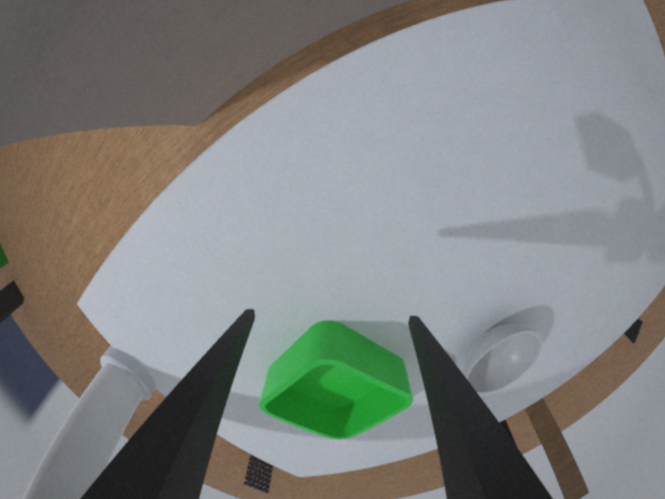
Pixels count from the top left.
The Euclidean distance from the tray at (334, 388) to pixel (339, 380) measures 0.6 inches.
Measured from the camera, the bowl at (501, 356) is 8.5 inches away.
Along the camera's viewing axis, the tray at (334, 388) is 9.3 inches out.
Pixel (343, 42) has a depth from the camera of 25.8 inches.
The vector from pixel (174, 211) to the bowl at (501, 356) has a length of 13.0 inches.
